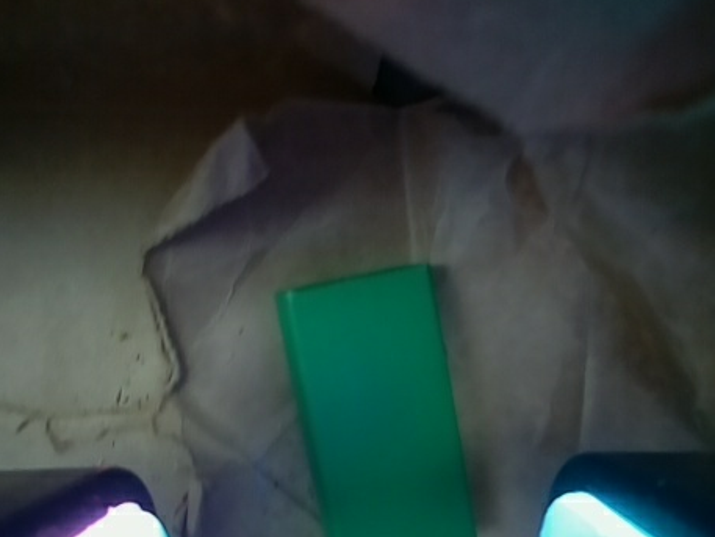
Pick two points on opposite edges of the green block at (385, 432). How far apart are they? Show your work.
Actual size ≈ 3.0 cm
Endpoints: (307, 448), (456, 418)
Apparent size = √((456 − 307)² + (448 − 418)²) = 152 px
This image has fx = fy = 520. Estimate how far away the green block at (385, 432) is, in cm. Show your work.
Distance from the camera = focal length × actual size ÷ apparent size = 520 × 3.0 ÷ 152 = 10.3 cm
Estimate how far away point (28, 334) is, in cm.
10.2
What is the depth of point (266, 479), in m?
0.110
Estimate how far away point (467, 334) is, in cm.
11.6
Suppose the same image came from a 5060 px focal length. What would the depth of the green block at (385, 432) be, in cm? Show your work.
Distance from the camera = focal length × actual size ÷ apparent size = 5060 × 3.0 ÷ 152 = 99.9 cm
